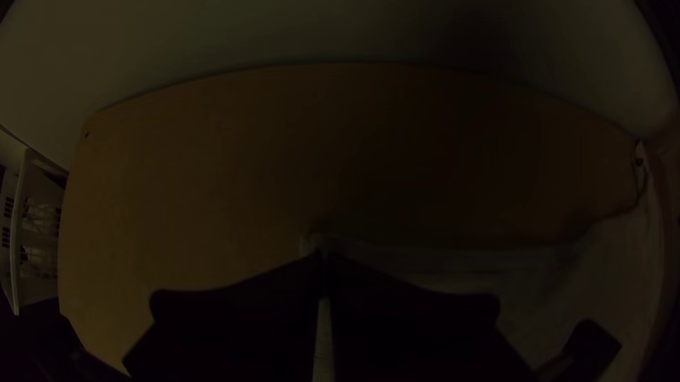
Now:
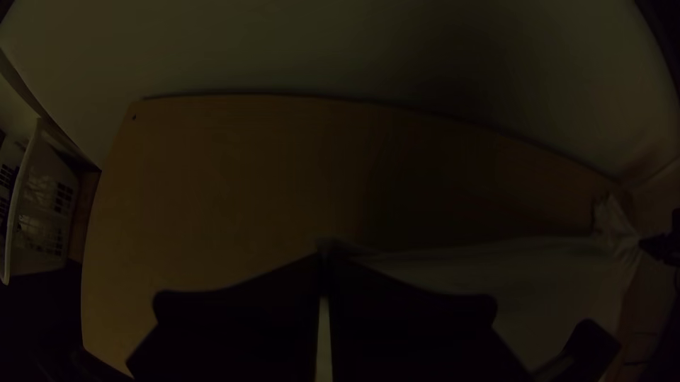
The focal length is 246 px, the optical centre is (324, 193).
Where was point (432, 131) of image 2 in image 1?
[443, 90]
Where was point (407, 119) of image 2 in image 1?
[404, 75]
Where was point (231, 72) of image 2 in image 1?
[168, 59]
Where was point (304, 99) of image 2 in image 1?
[254, 71]
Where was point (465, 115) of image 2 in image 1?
[485, 67]
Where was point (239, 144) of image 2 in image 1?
[174, 146]
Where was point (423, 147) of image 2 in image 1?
[432, 113]
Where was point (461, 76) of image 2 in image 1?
[471, 8]
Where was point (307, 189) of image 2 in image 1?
[255, 198]
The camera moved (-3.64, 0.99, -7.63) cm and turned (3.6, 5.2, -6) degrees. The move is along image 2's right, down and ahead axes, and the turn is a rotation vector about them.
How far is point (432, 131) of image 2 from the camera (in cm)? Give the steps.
Match in image 1: (443, 90)
Lens distortion: too large to triangulate
Estimated depth ≈ 23.4 cm
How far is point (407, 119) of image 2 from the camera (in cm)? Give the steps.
Match in image 1: (404, 75)
Lens distortion: too large to triangulate
Estimated depth ≈ 23.7 cm
